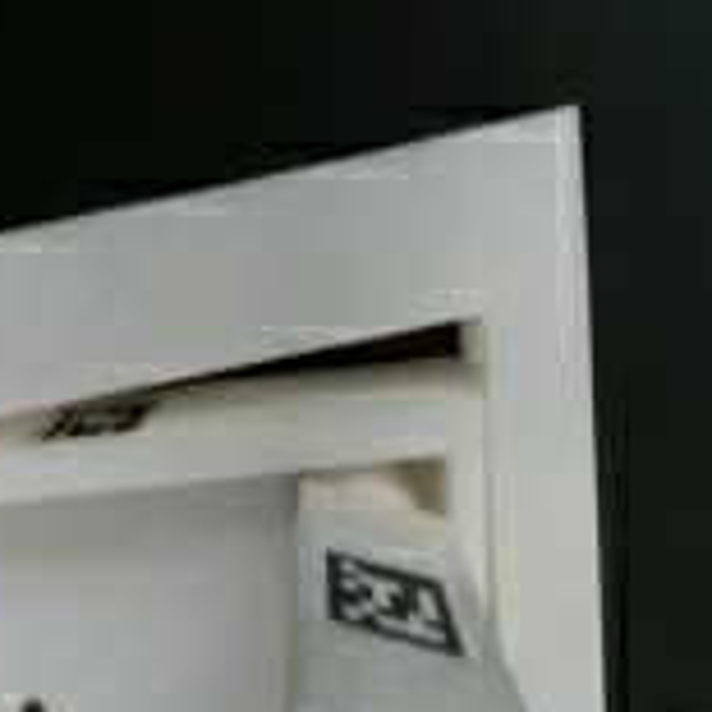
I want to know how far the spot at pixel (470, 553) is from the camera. In this image, the depth of the spot at pixel (470, 553) is roughly 0.15 m.
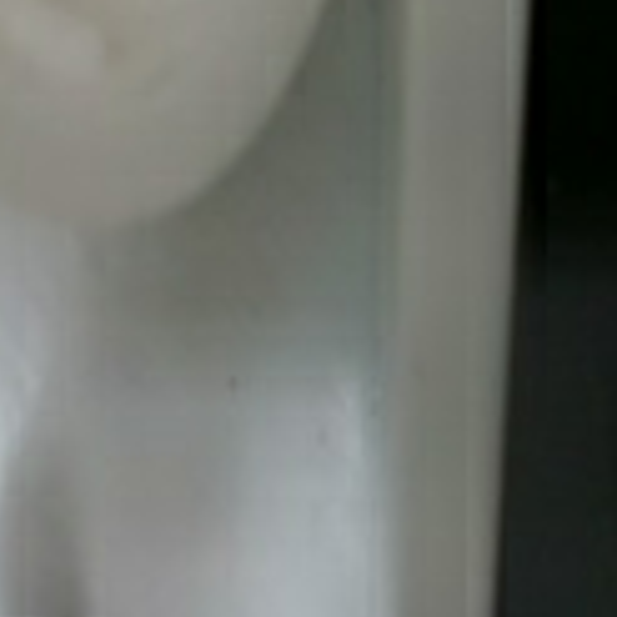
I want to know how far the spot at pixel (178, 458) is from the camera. In this image, the depth of the spot at pixel (178, 458) is roughly 0.10 m.
